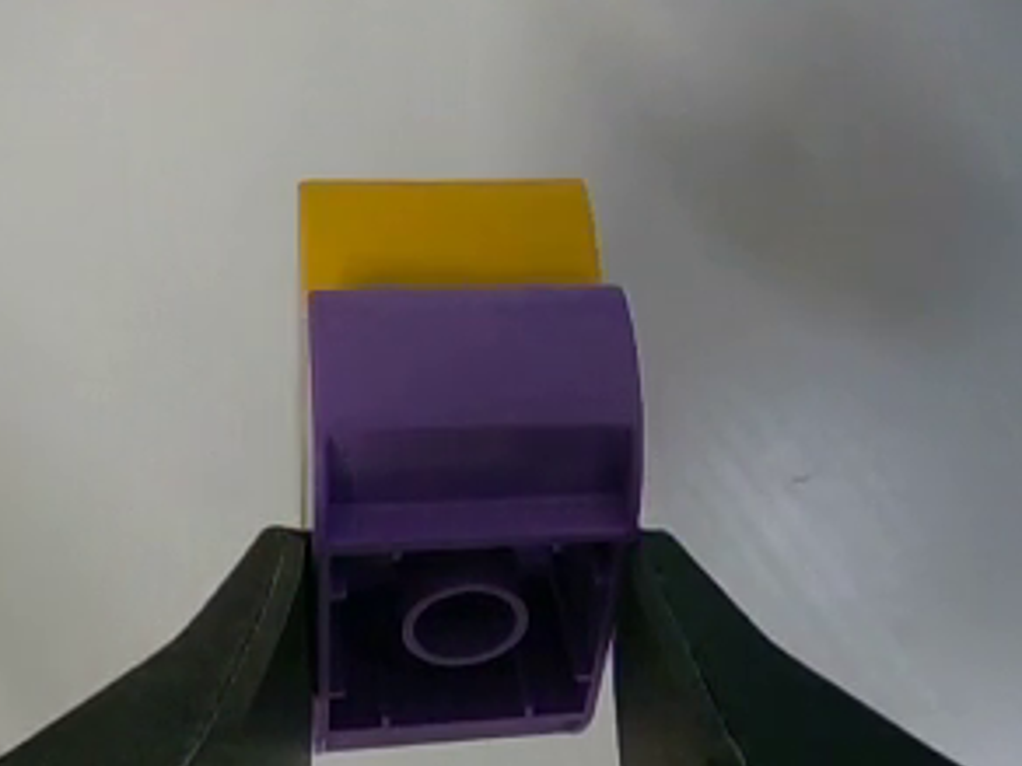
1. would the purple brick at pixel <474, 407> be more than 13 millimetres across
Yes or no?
Yes.
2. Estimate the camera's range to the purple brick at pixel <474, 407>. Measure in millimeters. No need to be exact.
129 millimetres.
